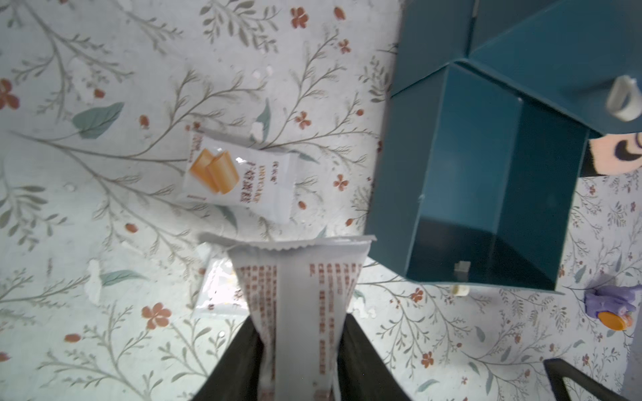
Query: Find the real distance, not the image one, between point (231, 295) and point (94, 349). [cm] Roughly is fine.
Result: ~10 centimetres
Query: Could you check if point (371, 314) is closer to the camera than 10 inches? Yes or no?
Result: Yes
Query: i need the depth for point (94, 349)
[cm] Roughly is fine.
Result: ~15 centimetres
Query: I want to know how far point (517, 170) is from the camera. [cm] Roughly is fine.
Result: ~26 centimetres
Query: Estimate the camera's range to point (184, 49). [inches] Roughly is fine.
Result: ~6 inches
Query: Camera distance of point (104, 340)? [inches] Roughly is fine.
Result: ~6 inches
